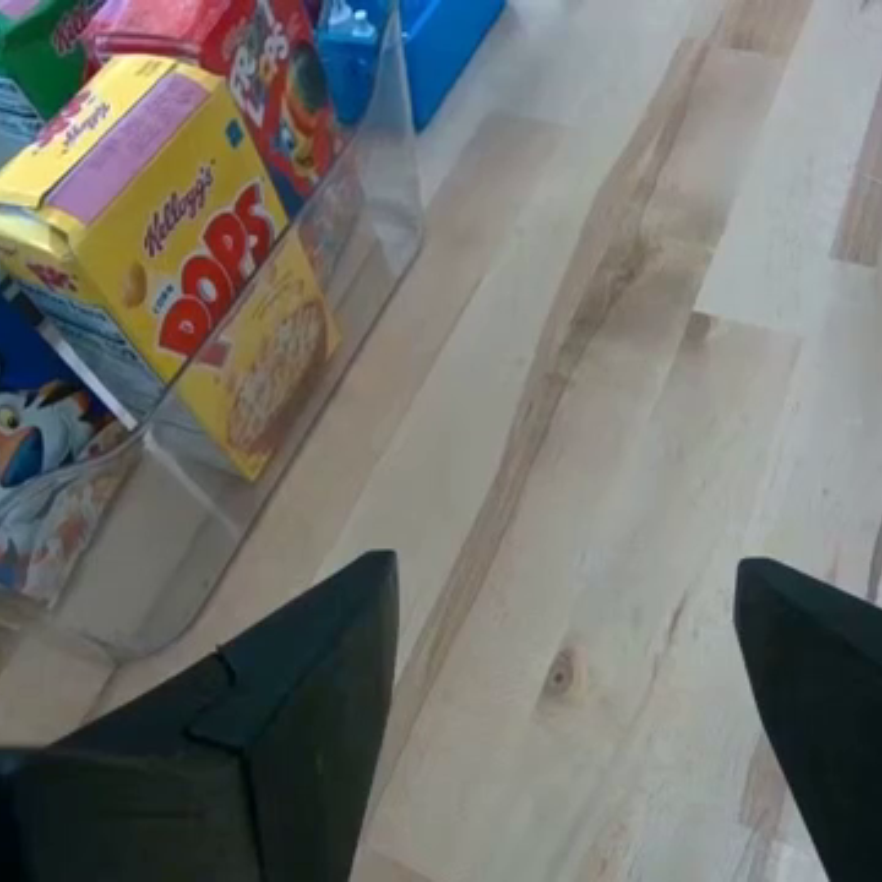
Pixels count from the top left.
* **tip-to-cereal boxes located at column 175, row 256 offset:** left: 103 mm, up: 30 mm, forward: 135 mm
